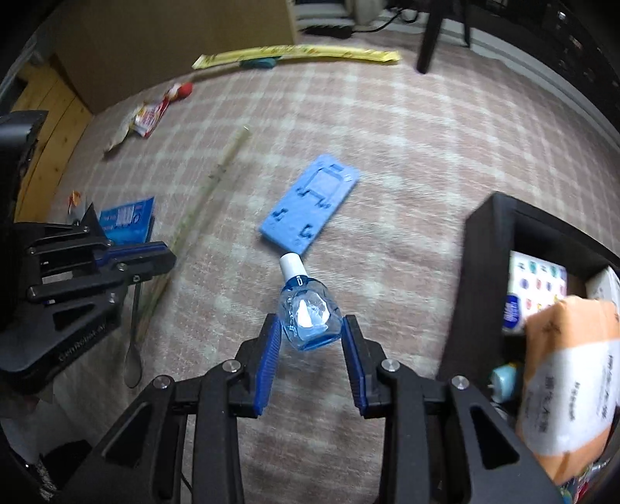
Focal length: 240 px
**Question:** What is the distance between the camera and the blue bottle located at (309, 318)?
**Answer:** 117 mm.

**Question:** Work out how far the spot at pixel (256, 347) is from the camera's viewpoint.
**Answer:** 93 mm.

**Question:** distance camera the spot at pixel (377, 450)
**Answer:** 125 mm.

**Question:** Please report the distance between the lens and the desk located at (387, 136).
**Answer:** 178 mm.

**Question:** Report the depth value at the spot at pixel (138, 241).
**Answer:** 196 mm.

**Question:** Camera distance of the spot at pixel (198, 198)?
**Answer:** 189 mm.

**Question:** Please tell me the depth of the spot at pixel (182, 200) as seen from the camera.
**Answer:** 200 mm.

